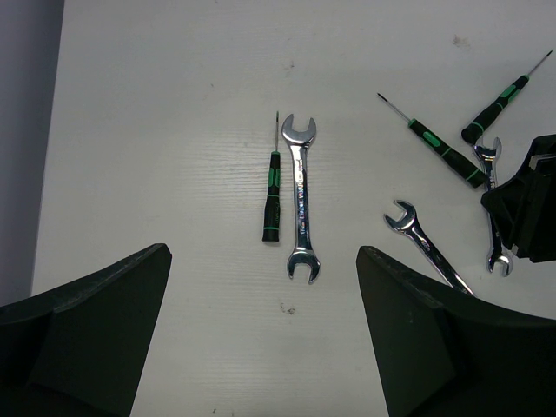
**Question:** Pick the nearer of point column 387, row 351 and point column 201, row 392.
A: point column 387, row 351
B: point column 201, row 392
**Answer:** A

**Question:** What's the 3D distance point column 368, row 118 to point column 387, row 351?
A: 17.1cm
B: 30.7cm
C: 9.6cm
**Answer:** B

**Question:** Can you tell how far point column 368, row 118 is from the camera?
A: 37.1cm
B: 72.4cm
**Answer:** A

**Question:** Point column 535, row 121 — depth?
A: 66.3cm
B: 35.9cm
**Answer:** B

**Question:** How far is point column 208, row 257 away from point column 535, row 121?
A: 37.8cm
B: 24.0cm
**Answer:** A

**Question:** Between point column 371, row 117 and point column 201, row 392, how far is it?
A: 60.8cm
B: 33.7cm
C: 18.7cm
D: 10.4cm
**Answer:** B

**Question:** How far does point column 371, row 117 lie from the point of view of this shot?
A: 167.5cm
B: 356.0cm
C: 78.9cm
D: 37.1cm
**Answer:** D

